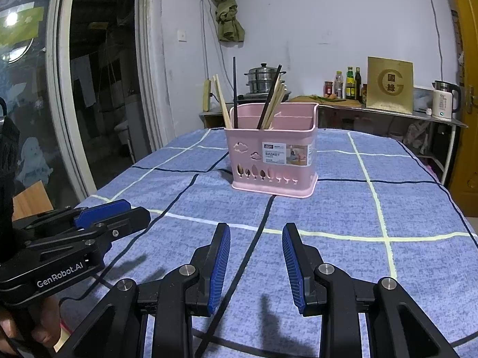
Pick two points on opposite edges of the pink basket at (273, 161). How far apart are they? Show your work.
Actual size ≈ 14.2 cm
Edge pixels: (229, 149), (315, 150)
Size in pixels = √((315 - 229)² + (150 - 149)²) = 86 px
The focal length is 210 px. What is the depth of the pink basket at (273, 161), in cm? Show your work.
Depth = focal length × actual size / size in pixels = 210 × 14.2 / 86 = 34.7 cm
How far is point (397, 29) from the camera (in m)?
1.028
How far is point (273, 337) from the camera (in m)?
0.141
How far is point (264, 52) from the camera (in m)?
1.563
